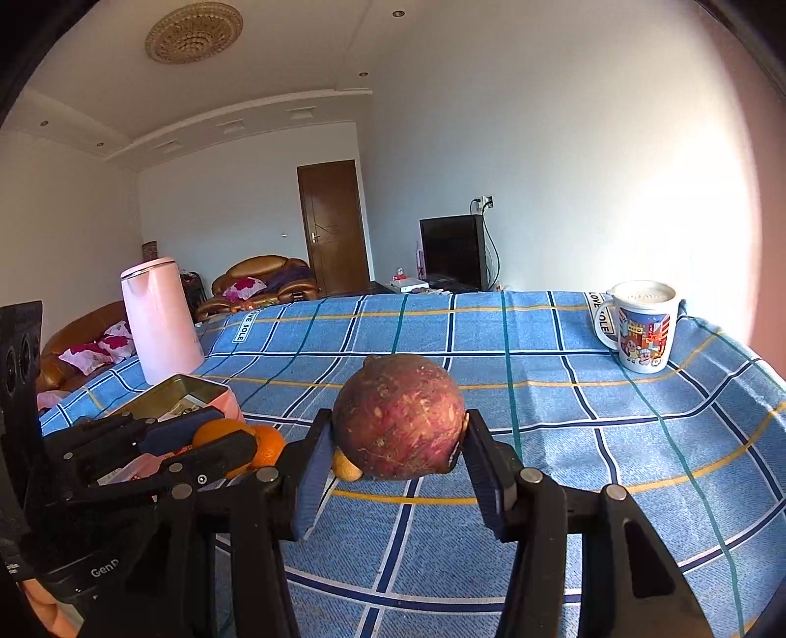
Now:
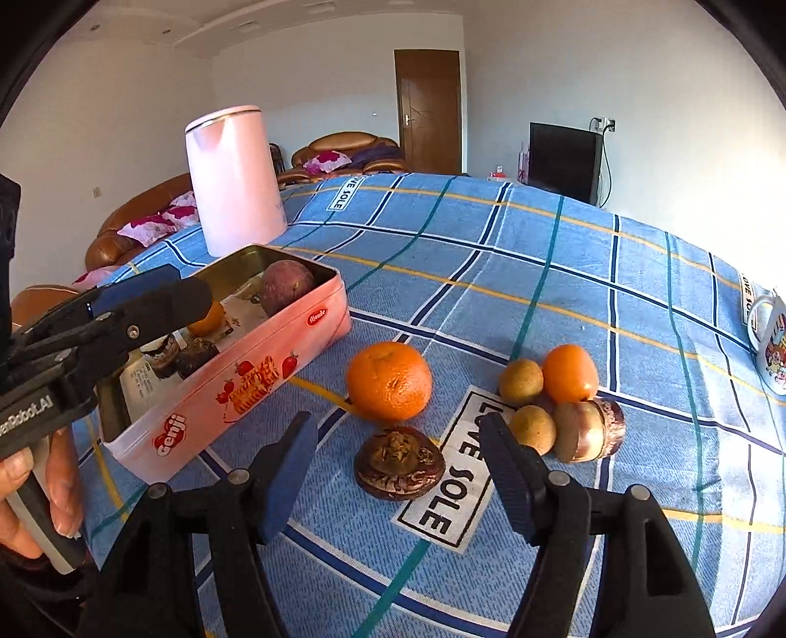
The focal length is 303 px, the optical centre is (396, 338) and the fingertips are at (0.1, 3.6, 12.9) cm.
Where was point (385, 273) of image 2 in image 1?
[271, 386]
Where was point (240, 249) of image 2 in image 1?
[169, 377]
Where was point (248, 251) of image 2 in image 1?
[175, 379]
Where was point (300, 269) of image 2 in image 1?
[211, 390]
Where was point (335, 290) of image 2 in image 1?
[228, 400]
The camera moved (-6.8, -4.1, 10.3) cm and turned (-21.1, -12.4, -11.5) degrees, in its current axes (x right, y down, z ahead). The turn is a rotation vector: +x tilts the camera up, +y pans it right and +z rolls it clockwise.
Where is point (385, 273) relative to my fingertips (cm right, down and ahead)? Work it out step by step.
In image 1: (271, 386)
Lens distortion: too large to triangulate
Estimated depth ≈ 29.4 cm
Right of the camera = (x − centre x) × depth / focal length = (385 − 396) × 29.4 / 303 = -1.1 cm
Down from the camera = (y − centre y) × depth / focal length = (273 − 338) × 29.4 / 303 = -6.3 cm
From the fingertips = (right, down, depth) − fingertips = (-1.1, -6.3, 29.4) − (0.1, 3.6, 12.9) = (-1.2, -9.9, 16.5) cm
Between the fingers? no
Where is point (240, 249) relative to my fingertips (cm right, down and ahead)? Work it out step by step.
In image 1: (169, 377)
Lens distortion: too large to triangulate
Estimated depth ≈ 27.2 cm
Right of the camera ≈ -16.0 cm
Down from the camera ≈ -9.2 cm
From the fingertips = (right, down, depth) − fingertips = (-16.0, -9.2, 27.2) − (0.1, 3.6, 12.9) = (-16.1, -12.8, 14.3) cm
Between the fingers? no
